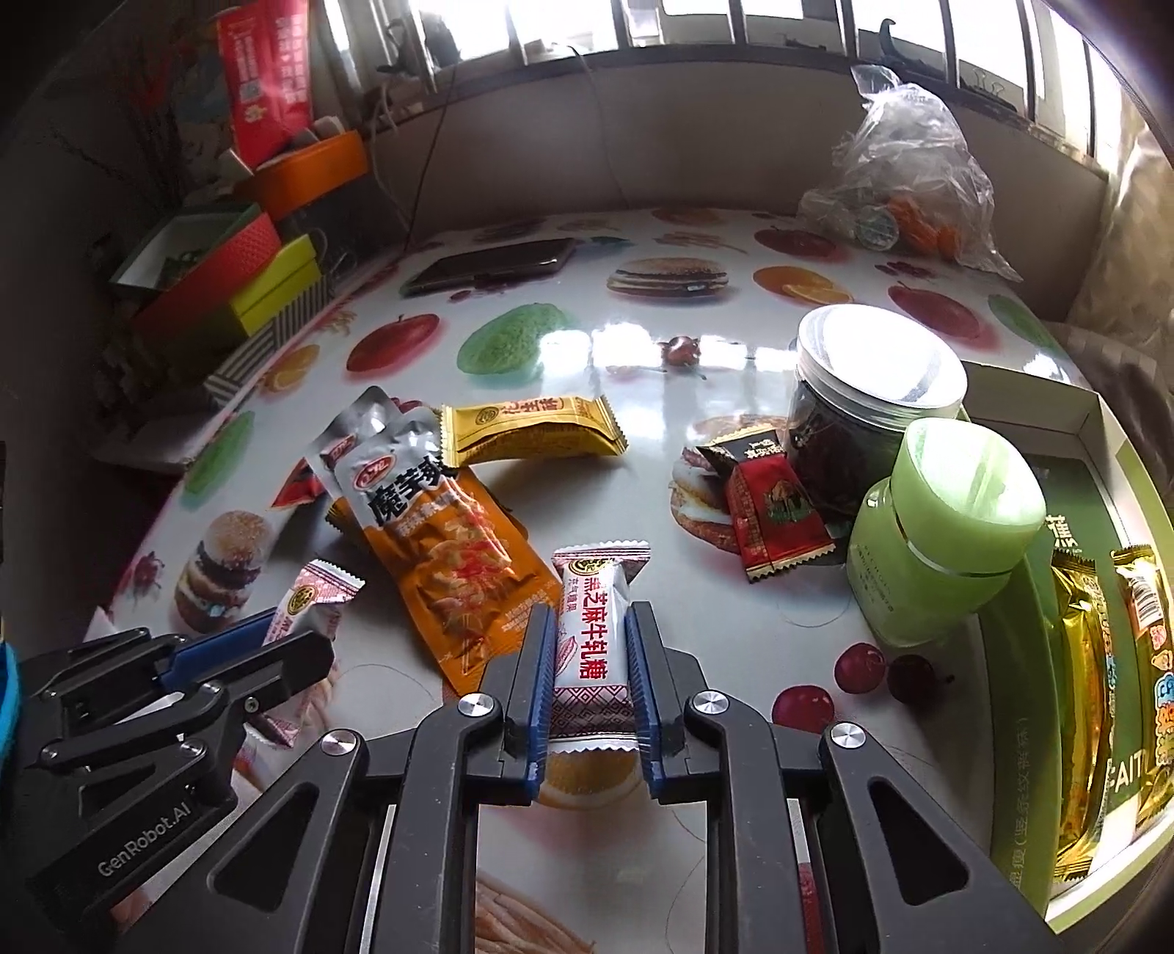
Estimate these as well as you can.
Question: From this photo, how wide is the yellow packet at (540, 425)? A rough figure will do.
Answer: 1 in

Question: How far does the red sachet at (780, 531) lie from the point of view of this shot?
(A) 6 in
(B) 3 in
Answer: (A) 6 in

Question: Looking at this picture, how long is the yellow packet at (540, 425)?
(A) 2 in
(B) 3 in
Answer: (B) 3 in

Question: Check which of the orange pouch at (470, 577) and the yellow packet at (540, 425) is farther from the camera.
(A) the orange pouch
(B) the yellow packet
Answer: (B) the yellow packet

